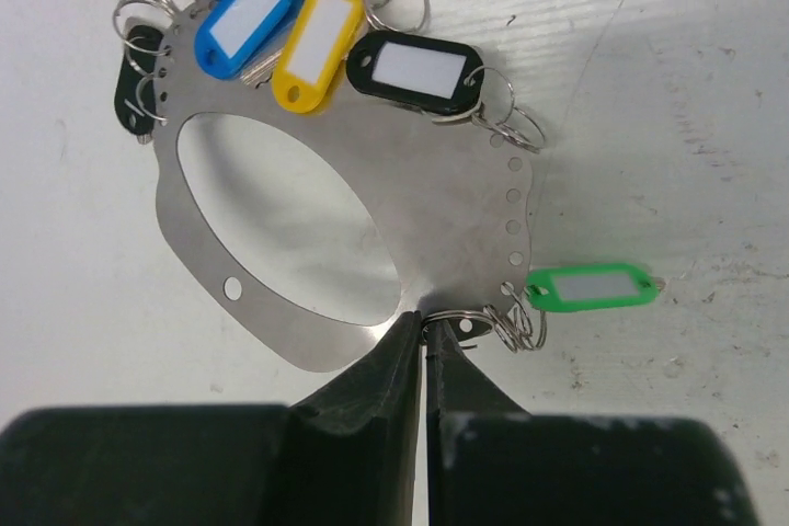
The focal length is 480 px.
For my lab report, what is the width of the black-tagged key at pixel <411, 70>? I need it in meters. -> 0.022
